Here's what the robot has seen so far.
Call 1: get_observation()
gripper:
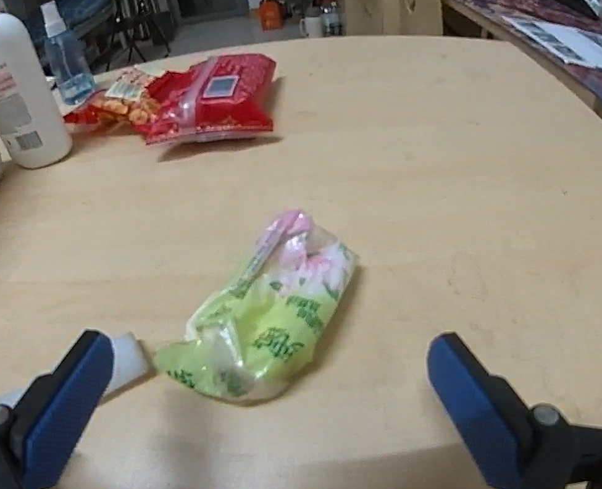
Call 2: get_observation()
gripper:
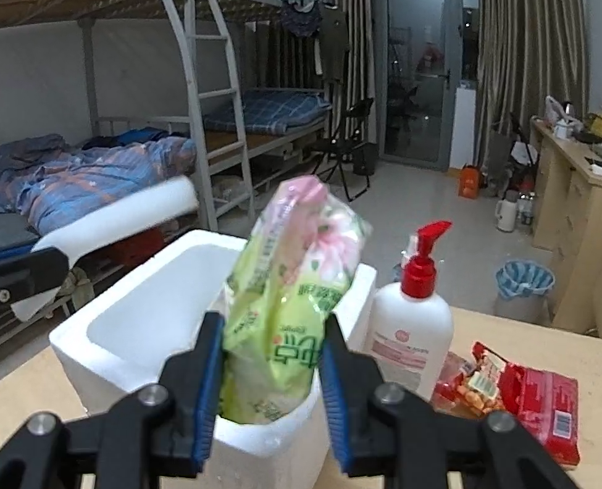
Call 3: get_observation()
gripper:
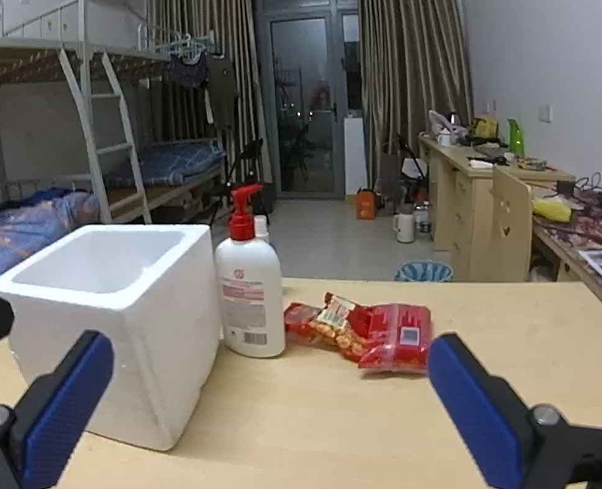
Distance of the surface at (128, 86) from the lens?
Depth: 133.7 in.
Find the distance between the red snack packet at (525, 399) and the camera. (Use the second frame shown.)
Roughly 12.3 in from the viewpoint.
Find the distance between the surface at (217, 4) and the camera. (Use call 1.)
Approximately 120.9 in.
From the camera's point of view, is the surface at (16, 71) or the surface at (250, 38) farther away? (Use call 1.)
It's the surface at (250, 38).
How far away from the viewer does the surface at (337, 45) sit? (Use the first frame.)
Somewhere near 15.3 in.
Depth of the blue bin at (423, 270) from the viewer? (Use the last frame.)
I'd say 69.7 in.
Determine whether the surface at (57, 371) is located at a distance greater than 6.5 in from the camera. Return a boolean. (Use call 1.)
false
